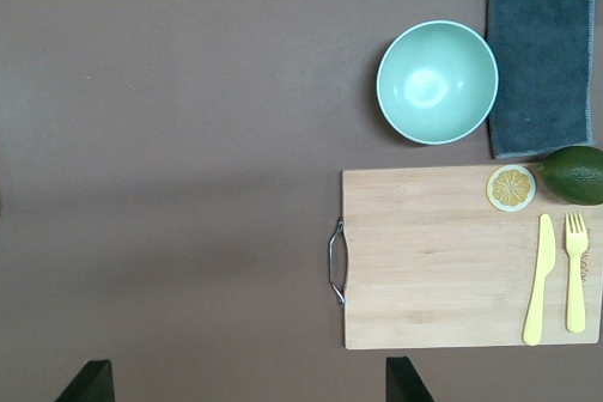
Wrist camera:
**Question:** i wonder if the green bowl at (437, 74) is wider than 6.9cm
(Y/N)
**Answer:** Y

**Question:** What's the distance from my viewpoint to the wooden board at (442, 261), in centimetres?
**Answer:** About 58.5cm.

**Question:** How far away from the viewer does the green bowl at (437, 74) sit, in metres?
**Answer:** 0.544m from the camera.

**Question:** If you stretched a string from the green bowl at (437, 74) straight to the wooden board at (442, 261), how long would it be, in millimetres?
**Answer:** It comes to 230mm.

